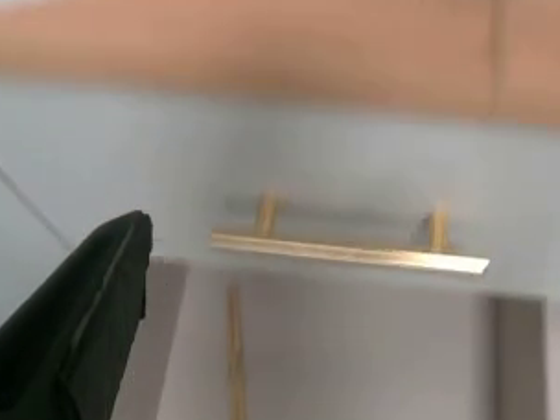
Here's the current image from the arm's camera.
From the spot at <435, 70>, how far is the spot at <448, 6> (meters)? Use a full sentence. The 3D distance between the spot at <435, 70> and the spot at <448, 6> comes to 0.039 meters.
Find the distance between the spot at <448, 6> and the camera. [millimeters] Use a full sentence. The spot at <448, 6> sits 266 millimeters from the camera.
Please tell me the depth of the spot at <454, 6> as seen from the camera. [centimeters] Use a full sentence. The distance between the lens and the spot at <454, 6> is 26.6 centimeters.
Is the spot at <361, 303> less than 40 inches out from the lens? Yes.
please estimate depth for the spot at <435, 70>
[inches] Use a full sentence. The camera sees the spot at <435, 70> at a depth of 9.7 inches.
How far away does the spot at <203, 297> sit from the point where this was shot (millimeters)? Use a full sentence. The distance from the camera to the spot at <203, 297> is 623 millimeters.
